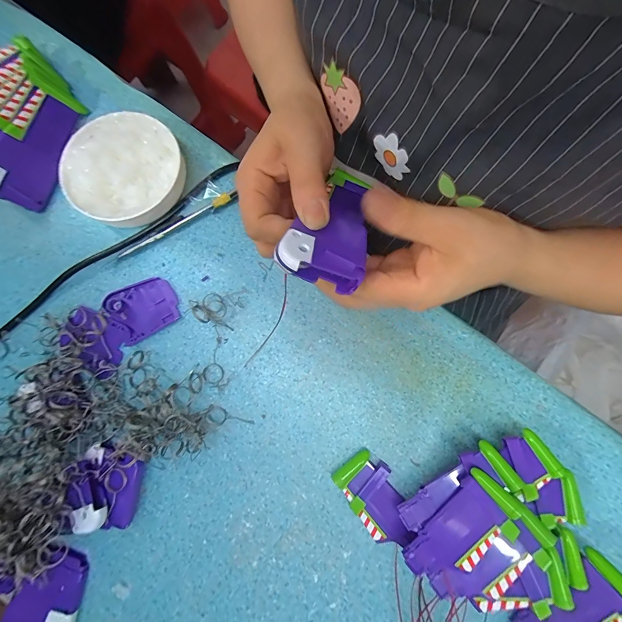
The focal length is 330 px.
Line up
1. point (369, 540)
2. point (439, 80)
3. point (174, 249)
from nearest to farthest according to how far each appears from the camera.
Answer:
point (439, 80) → point (369, 540) → point (174, 249)

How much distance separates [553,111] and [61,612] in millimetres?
471

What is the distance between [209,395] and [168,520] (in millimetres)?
107

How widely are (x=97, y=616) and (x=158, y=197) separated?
1.184ft

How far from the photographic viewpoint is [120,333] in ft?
0.964

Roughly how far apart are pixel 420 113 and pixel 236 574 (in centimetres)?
36.7

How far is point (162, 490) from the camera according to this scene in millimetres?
279

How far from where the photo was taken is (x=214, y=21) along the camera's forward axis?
1139 millimetres

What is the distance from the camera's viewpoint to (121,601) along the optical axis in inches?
10.41

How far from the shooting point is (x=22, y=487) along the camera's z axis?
24.4cm

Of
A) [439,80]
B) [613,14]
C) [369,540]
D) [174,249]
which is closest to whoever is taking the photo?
[613,14]

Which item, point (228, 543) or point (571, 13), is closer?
point (571, 13)

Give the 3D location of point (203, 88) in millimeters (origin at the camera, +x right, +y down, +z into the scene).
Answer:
(-281, -580, 851)

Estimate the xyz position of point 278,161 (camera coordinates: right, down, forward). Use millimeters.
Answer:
(-22, -100, 218)

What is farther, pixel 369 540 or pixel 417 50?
pixel 369 540

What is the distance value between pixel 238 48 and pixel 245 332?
69.4cm

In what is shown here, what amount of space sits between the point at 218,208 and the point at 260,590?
1.093 feet

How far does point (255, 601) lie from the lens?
0.265m

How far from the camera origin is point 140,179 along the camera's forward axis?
30.7cm

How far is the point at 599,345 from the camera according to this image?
649 millimetres

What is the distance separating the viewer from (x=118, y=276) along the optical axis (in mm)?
308

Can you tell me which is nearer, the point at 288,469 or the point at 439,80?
the point at 439,80

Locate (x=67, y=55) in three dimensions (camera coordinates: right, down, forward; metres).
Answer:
(-0.257, -0.269, 0.343)
